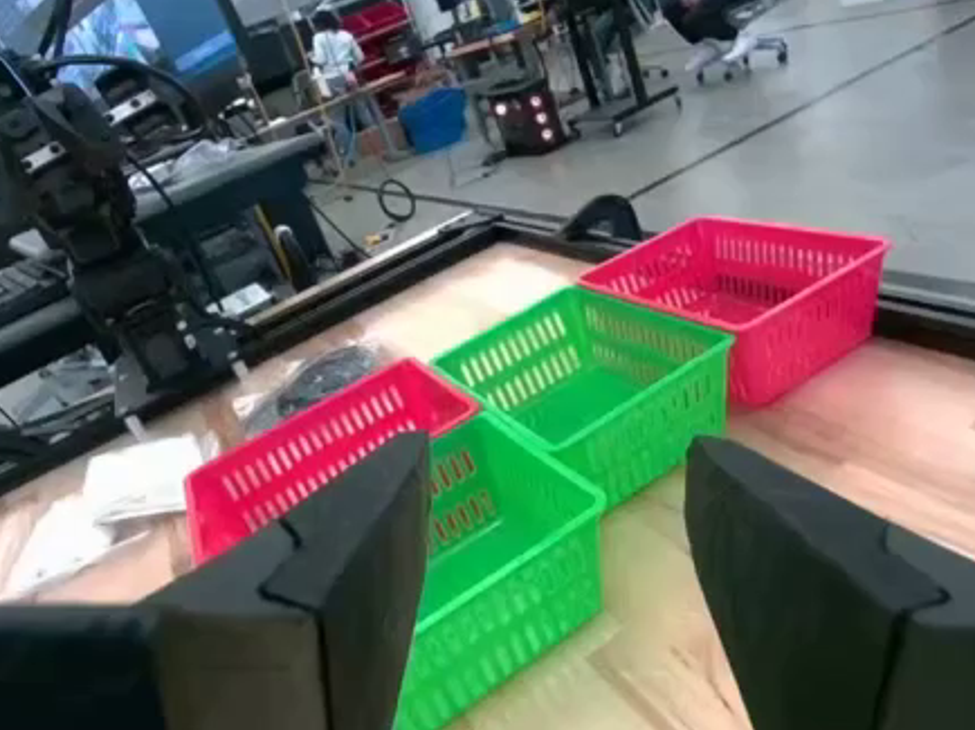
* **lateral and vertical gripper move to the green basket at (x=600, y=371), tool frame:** 6.1 cm right; 13.5 cm down
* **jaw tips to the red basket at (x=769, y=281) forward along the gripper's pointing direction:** 35.5 cm
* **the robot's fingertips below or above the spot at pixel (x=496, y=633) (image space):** above
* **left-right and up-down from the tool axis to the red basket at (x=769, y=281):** 16.8 cm right; 7.8 cm down
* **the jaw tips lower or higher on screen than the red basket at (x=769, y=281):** lower
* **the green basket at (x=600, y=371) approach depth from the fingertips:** 34.2 cm
